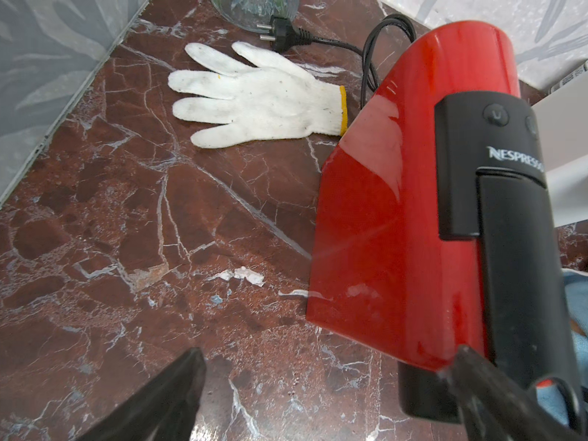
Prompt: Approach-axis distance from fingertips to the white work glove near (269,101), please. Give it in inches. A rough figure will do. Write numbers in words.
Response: Eleven inches

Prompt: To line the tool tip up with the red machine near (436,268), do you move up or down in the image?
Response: Up

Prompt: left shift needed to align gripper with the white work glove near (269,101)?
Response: Yep

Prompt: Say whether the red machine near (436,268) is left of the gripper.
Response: Nope

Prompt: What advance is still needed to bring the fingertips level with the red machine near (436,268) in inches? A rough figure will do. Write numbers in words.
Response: One inch

